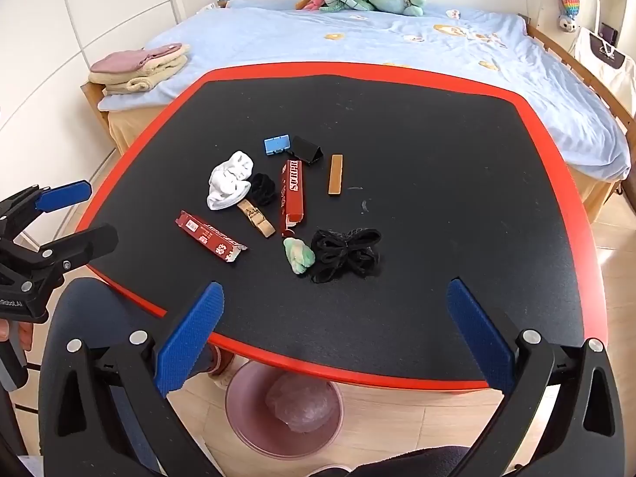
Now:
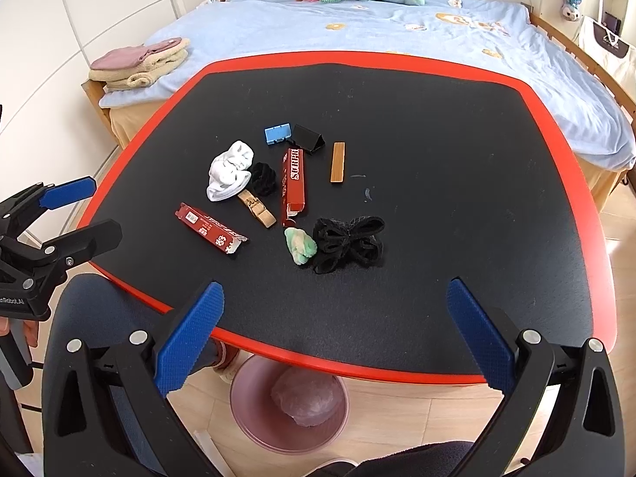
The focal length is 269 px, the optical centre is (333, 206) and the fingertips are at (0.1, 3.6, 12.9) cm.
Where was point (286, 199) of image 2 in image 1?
[285, 210]
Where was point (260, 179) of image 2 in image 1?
[260, 189]
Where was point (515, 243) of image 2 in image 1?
[508, 254]
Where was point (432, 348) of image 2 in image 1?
[428, 355]
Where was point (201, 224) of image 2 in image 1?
[201, 233]
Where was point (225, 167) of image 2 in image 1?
[226, 176]
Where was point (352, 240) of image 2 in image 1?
[350, 251]
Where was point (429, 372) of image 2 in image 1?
[426, 378]
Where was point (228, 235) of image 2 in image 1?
[228, 243]
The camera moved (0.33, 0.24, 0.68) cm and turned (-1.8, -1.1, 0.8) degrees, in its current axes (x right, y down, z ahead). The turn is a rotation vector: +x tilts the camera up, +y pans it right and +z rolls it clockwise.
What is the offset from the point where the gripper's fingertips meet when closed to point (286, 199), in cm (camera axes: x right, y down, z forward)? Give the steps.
Match in image 1: (285, 210)
Lens distortion: small
With the camera's turn undone = (285, 210) rotated by (1.8, 1.1, -0.8) degrees = (290, 202)
Parallax in x = 290 - 286 = 4 px, too small to triangulate
Depth by eye ≈ 25.0 cm
Right of the camera = (x - centre x) × depth / focal length = (286 - 333) × 25.0 / 269 = -4.4 cm
Down from the camera = (y - centre y) × depth / focal length = (199 - 206) × 25.0 / 269 = -0.7 cm
From the fingertips = (right, down, depth) - fingertips = (-4.4, -0.7, 25.0) - (0.1, 3.6, 12.9) = (-4.5, -4.3, 12.1) cm
If I closed now, would that point be between the fingertips? no
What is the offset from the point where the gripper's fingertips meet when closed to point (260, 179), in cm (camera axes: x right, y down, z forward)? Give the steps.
Match in image 1: (260, 189)
Lens distortion: small
With the camera's turn undone = (260, 189) rotated by (1.8, 1.1, -0.8) degrees = (265, 182)
Parallax in x = 265 - 260 = 5 px, too small to triangulate
Depth by eye ≈ 26.4 cm
Right of the camera ≈ -7.4 cm
Down from the camera ≈ -2.7 cm
From the fingertips = (right, down, depth) - fingertips = (-7.4, -2.7, 26.4) - (0.1, 3.6, 12.9) = (-7.5, -6.3, 13.5) cm
If I closed now, would that point be between the fingertips? no
